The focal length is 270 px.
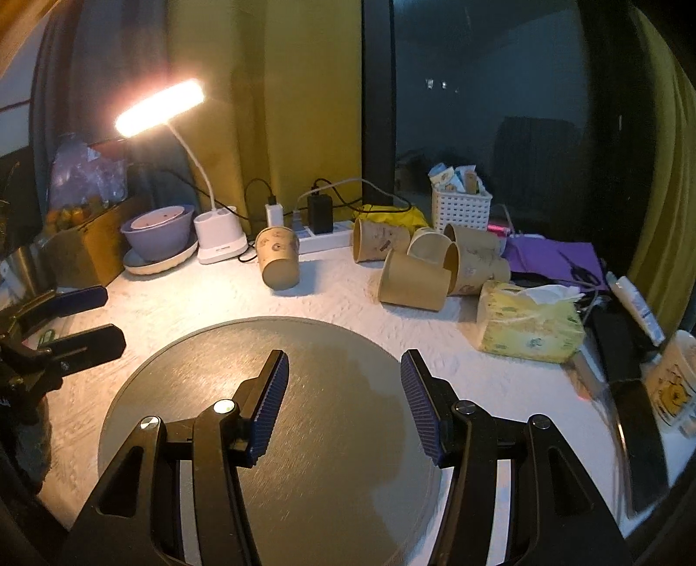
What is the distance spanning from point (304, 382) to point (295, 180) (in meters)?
0.377

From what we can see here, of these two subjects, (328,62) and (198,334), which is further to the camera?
(328,62)

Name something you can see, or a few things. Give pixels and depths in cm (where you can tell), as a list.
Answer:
- patterned paper cup (278, 260): 35.1 cm
- cartoon mug (673, 384)
- purple bowl (159, 234): 39.3 cm
- lit desk lamp (216, 243): 48.5 cm
- yellow tissue pack (527, 328): 22.1 cm
- dark phone (640, 434)

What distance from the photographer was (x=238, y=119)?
391 mm

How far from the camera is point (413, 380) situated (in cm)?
10.0

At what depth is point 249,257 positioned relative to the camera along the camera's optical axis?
0.474m

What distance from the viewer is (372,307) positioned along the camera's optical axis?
13.31 inches

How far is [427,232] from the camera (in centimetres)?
36.7

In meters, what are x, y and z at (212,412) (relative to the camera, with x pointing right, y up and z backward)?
(-0.042, -0.041, -0.071)

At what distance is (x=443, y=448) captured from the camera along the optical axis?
6.4cm

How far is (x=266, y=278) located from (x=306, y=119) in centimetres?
29.1

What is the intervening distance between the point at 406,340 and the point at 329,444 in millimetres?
144

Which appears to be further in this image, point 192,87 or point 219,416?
point 192,87

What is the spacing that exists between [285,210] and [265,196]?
0.167 feet

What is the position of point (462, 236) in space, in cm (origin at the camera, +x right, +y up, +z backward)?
(17.7, 7.3, -37.2)

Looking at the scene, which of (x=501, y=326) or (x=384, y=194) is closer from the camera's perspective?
(x=501, y=326)

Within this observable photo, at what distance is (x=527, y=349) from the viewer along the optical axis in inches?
8.89

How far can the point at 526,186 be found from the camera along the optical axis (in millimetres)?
599
